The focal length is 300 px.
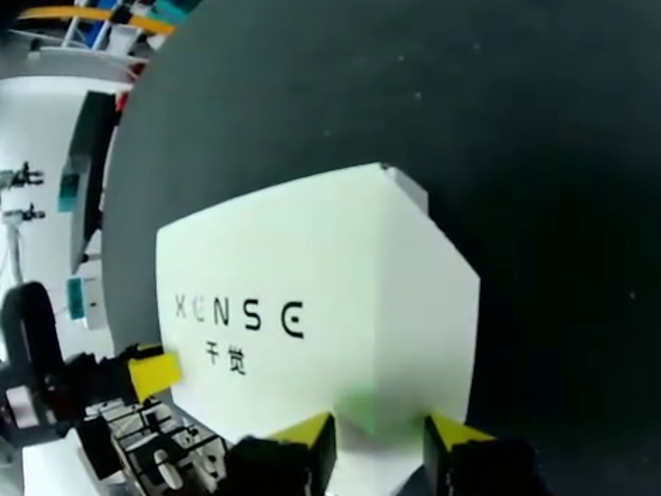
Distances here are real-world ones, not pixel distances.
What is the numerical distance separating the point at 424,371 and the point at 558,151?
0.111 metres

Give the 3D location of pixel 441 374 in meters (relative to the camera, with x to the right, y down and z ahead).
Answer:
(0.042, 0.048, 0.100)

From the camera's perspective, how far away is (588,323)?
3.30 inches

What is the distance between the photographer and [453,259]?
0.104 meters

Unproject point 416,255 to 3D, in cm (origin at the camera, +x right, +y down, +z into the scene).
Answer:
(3.0, 0.2, 10.0)

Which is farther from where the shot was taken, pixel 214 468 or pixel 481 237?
pixel 214 468

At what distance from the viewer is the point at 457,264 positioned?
10.5cm

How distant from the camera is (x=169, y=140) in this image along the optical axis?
1.024ft

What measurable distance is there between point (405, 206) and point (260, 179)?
5.05 inches

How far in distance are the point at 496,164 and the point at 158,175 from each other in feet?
1.192

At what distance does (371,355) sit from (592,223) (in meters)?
0.106

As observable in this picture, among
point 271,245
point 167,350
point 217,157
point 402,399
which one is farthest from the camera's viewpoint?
point 217,157

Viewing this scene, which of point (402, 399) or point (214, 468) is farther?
point (214, 468)

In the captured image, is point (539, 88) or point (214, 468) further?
point (214, 468)

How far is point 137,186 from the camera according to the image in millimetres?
381

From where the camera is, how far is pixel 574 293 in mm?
89

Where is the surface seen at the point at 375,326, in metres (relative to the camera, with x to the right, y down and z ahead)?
(0.015, 0.026, 0.095)

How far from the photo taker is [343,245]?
10.5 cm

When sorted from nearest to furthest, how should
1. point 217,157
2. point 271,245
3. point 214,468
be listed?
1. point 271,245
2. point 217,157
3. point 214,468

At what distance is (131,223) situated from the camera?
0.387 metres

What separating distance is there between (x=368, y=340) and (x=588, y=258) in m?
0.097

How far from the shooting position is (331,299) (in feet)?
0.347

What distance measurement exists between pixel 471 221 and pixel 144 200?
40.1 centimetres
